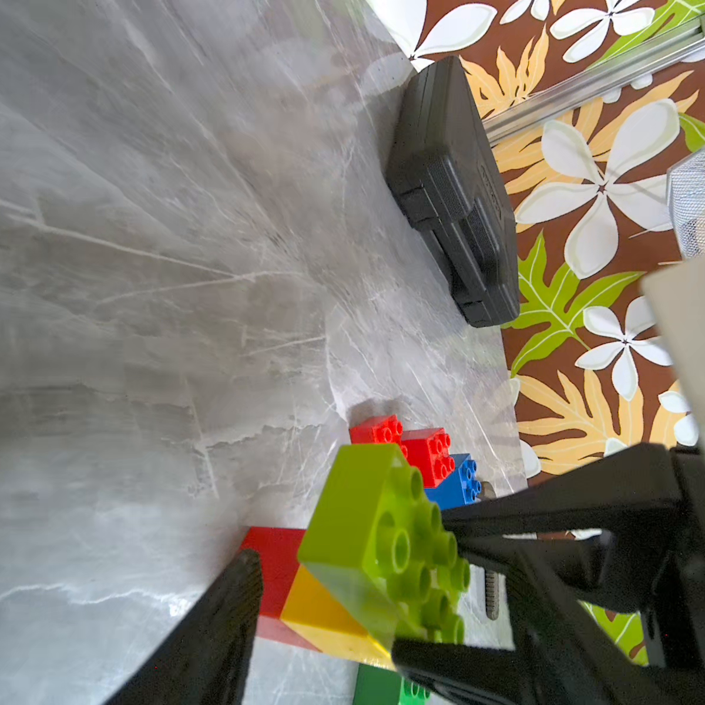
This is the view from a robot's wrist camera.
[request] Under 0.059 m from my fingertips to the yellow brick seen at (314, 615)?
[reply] Yes.
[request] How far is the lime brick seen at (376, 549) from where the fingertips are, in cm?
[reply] Around 0.7 cm, I'd say.
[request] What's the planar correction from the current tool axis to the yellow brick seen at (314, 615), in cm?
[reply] You'd move 2.2 cm to the left and 3.9 cm down.
